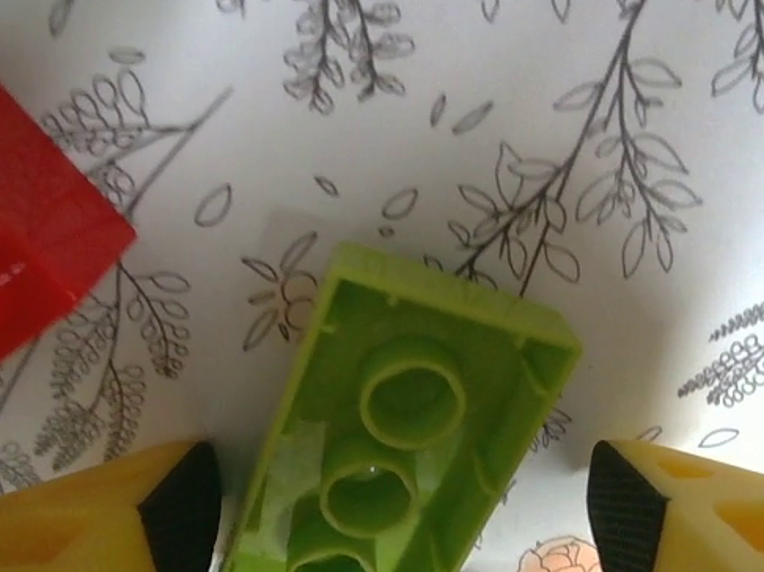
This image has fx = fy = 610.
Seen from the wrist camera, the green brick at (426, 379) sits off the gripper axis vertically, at 2.1 cm up.
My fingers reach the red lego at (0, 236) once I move 4.0 cm to the left, 4.6 cm up and 1.5 cm back.
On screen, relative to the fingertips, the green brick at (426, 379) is higher.
